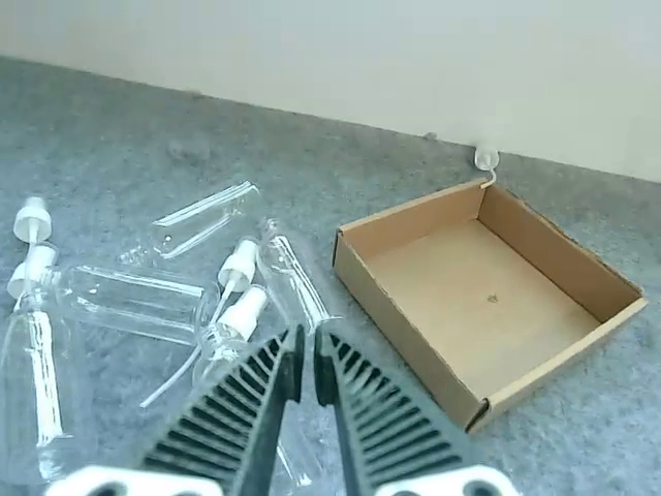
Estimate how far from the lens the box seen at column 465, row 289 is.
35.9 cm from the camera.
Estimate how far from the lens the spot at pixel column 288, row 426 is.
27.2 cm from the camera.
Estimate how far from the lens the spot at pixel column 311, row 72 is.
49.4 cm from the camera.
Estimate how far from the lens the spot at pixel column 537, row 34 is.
42.2 cm from the camera.
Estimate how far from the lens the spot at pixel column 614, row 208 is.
45.0 cm from the camera.
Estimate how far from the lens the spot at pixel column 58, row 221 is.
37.3 cm from the camera.
